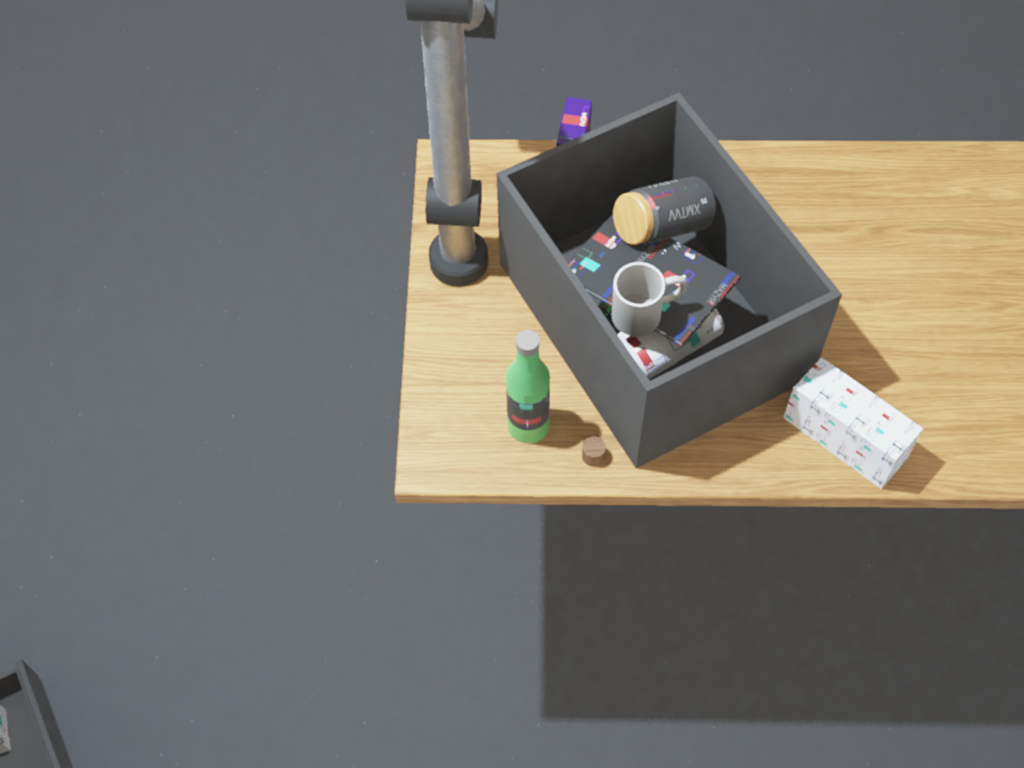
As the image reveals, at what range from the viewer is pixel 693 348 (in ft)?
6.220

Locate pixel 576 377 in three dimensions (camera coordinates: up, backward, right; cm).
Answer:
(0.9, -197.3, 9.4)

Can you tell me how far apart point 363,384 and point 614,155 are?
111.9 cm

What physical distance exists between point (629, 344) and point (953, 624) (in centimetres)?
116.3

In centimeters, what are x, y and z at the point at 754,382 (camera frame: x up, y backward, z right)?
(0.2, -187.2, 33.4)

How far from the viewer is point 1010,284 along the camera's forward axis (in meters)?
2.050

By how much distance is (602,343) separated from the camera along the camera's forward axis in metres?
1.793

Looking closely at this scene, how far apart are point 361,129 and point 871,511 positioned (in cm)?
150.1

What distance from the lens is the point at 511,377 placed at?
1.803 m

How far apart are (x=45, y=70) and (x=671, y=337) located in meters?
2.209

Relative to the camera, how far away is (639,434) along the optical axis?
5.971 feet

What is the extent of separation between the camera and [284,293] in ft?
10.050

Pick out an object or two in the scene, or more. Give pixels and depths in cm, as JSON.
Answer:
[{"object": "jar", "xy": [664, 210], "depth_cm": 189.3}, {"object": "box", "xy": [851, 422], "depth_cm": 183.5}]

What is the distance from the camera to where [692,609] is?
267.6 centimetres

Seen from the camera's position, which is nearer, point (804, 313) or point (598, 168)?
point (804, 313)

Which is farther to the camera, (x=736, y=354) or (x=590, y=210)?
(x=590, y=210)

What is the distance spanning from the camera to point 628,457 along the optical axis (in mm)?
1912

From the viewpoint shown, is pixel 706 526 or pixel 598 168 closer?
pixel 598 168
